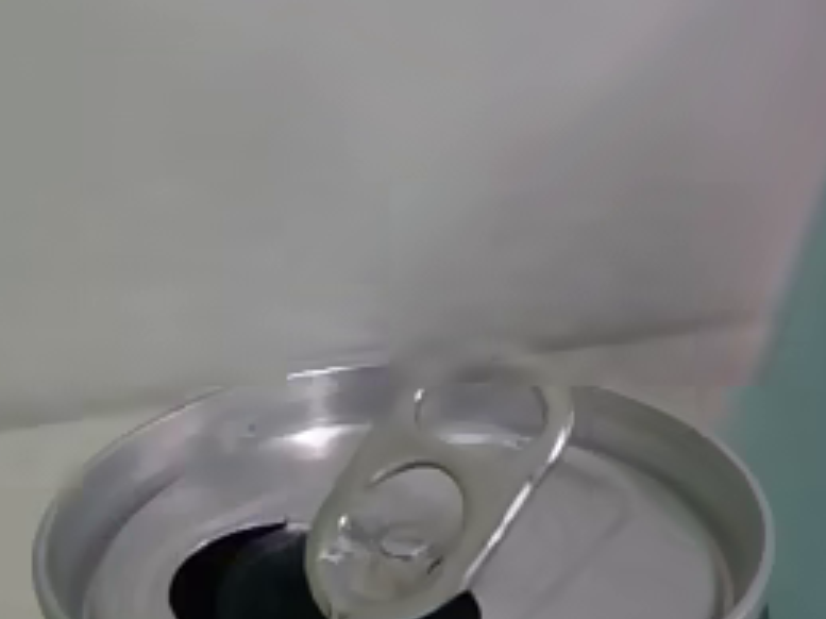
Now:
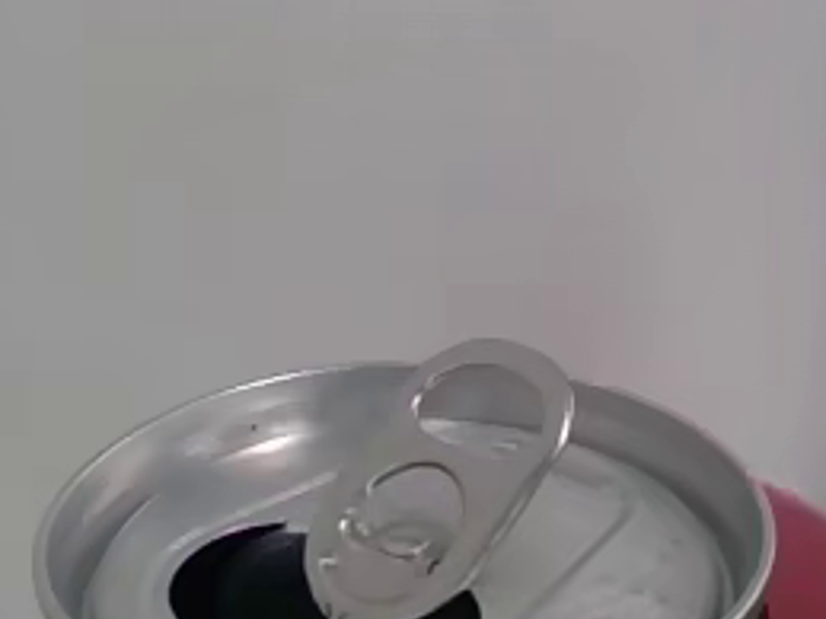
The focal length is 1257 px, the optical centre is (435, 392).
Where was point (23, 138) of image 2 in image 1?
out of view
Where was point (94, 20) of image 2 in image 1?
out of view
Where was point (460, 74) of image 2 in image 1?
out of view
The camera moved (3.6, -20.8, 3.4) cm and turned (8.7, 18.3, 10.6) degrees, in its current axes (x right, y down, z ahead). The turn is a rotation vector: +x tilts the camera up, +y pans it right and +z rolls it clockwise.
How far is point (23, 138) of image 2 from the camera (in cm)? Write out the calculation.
In image 1: out of view, so can't triangulate
Depth by eye ≈ 28.8 cm
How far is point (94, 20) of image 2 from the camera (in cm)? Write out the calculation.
In image 1: out of view, so can't triangulate
Depth by eye ≈ 29.2 cm
